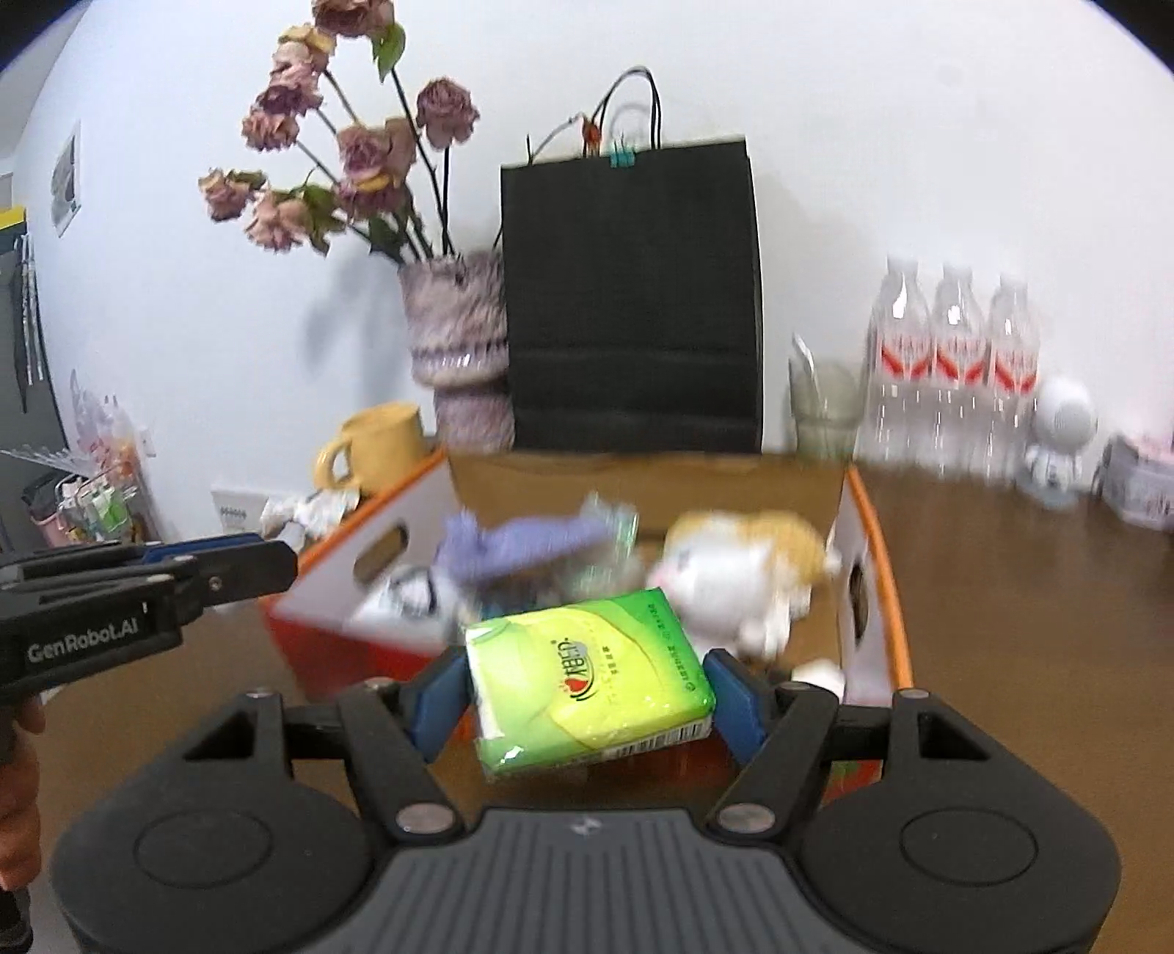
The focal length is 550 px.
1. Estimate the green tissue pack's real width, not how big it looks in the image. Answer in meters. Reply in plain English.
The green tissue pack has a width of 0.055 m.
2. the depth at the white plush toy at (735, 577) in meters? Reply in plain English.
In this image, the depth of the white plush toy at (735, 577) is roughly 0.256 m.
